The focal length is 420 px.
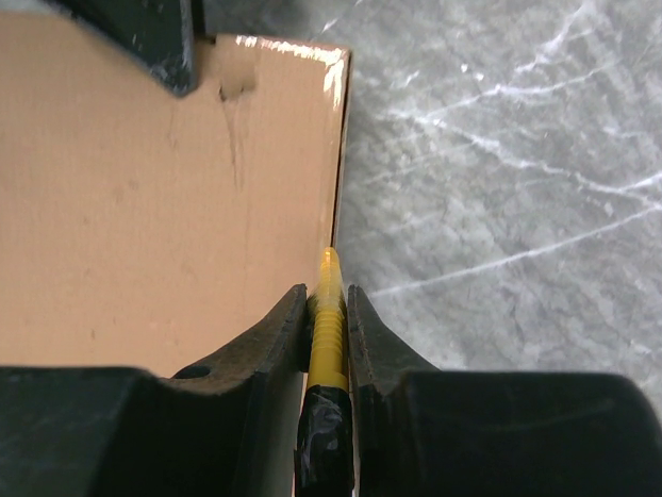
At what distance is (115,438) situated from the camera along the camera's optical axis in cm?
3.2

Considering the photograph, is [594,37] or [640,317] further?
[640,317]

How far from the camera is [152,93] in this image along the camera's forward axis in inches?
7.59

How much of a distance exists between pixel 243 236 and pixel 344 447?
13.8 cm

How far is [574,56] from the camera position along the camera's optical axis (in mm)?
248

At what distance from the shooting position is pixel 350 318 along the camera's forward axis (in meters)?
0.111

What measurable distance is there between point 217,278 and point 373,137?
0.127 metres

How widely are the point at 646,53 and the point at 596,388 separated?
0.305m

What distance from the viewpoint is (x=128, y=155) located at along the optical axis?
198mm

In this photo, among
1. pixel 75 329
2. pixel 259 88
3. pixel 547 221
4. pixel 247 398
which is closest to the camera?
pixel 247 398

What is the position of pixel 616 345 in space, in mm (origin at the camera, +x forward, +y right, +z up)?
(288, 201, -68)

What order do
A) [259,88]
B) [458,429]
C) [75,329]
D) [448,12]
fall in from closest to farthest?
[458,429] < [259,88] < [75,329] < [448,12]

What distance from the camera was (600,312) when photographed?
0.283 metres

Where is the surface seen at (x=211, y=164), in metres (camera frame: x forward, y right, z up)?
(0.200, -0.057, 0.040)

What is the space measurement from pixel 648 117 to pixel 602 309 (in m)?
0.128

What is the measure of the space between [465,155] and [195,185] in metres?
0.164

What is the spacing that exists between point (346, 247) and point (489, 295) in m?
0.102

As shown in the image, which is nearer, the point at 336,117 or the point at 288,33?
the point at 336,117

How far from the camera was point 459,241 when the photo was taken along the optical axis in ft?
0.894

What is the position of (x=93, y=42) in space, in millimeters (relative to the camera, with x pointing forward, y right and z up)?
(188, -107, 93)

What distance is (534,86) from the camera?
252 millimetres

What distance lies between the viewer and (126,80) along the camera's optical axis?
0.627ft

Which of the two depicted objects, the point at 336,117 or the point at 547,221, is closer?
the point at 336,117
